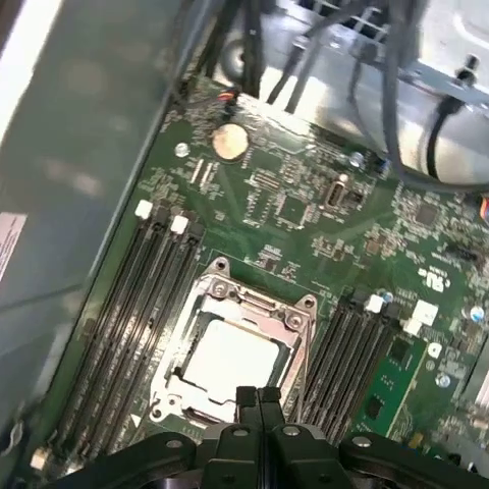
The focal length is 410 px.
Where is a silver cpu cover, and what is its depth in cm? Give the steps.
Location: (237, 336)
Edge pixels: (207, 423), (260, 292)
Size in pixels = √((260 − 207)² + (423 − 292)²) = 141 px
Actual size ≈ 8.1 cm
Depth = focal length × actual size ÷ size in pixels = 410 × 8.1 ÷ 141 = 23.6 cm
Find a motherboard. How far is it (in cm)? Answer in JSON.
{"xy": [273, 259], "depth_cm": 23.4}
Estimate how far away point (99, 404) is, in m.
0.231
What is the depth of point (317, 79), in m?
0.247
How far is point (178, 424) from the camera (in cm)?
23.4
